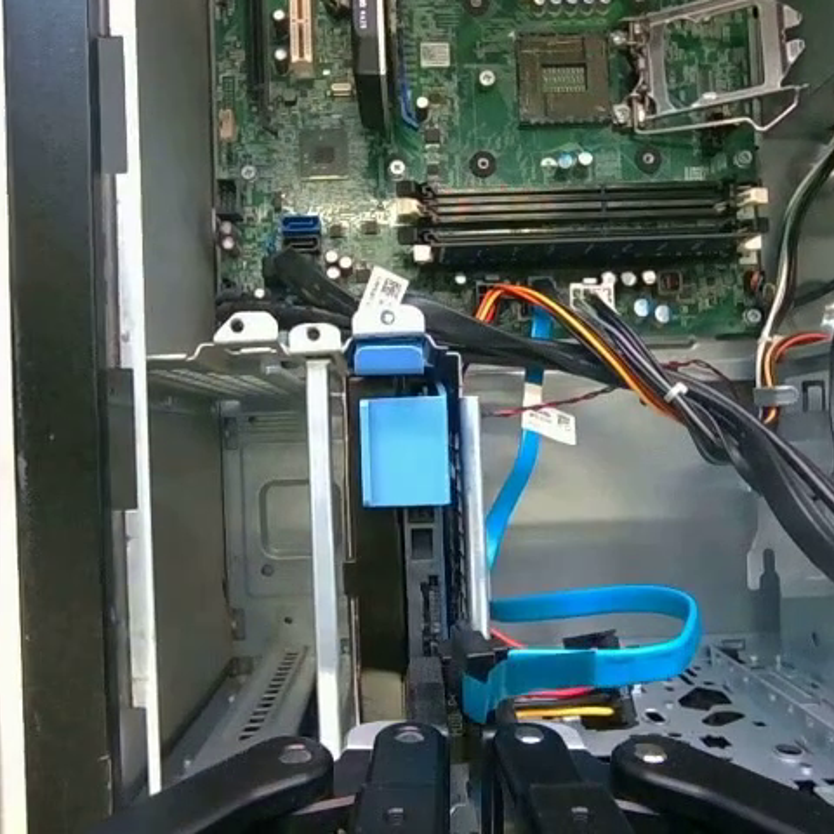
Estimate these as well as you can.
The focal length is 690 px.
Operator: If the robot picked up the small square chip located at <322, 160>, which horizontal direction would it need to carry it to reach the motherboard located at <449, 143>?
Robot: right
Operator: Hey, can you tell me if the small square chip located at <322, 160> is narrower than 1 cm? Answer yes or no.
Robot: no
